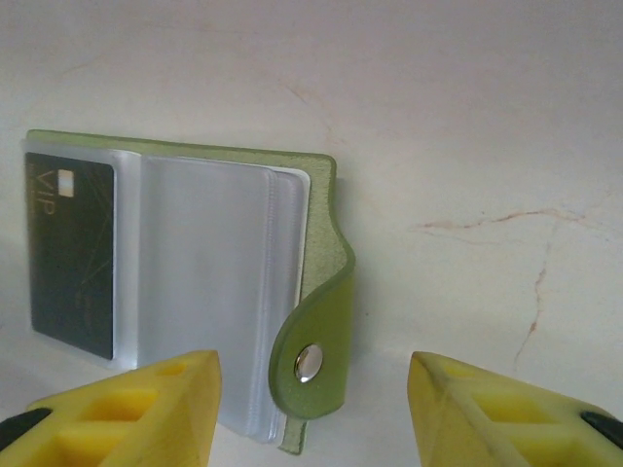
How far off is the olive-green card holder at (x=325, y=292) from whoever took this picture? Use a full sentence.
As far as I can tell, the olive-green card holder at (x=325, y=292) is 0.114 meters from the camera.
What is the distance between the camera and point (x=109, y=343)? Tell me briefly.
The distance between the lens and point (x=109, y=343) is 0.165 meters.
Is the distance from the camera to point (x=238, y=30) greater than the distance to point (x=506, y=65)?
yes
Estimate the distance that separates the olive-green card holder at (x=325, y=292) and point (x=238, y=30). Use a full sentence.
Point (x=238, y=30) lies at a distance from the olive-green card holder at (x=325, y=292) of about 0.097 meters.
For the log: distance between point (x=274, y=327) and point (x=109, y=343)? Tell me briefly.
Point (x=274, y=327) and point (x=109, y=343) are 0.081 meters apart.
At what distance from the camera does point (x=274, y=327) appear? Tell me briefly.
The camera is separated from point (x=274, y=327) by 0.136 meters.
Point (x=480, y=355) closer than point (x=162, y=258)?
yes
